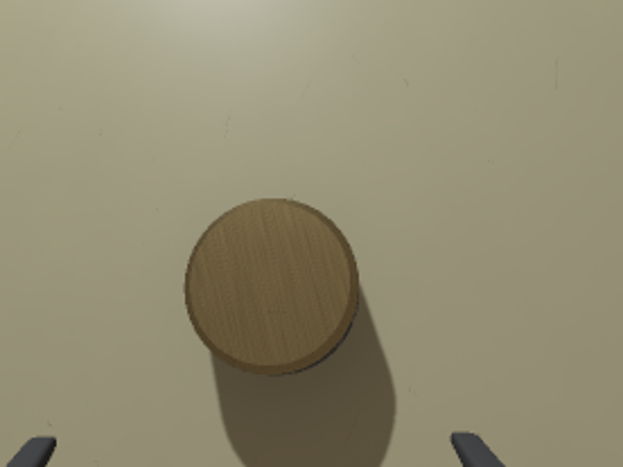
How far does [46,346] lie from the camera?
292 millimetres

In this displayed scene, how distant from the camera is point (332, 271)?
254 millimetres

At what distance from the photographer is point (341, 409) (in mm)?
273

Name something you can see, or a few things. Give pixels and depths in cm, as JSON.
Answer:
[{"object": "can", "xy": [271, 287], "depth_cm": 25.5}]

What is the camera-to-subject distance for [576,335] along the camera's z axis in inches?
10.77

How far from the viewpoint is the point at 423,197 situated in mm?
296

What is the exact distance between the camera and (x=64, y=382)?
0.286 metres

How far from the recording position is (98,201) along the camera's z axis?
0.311 metres
